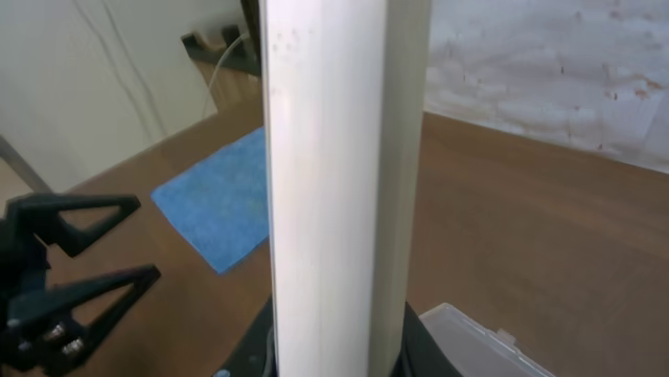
The camera is separated from the spot at [233, 261] by 474 mm.
The camera is separated from the spot at [580, 162] by 481 mm.
The camera is separated from the spot at [570, 114] by 488 mm.
The camera is separated from the spot at [241, 145] by 724 mm.
The camera is separated from the spot at [163, 153] by 769 mm.
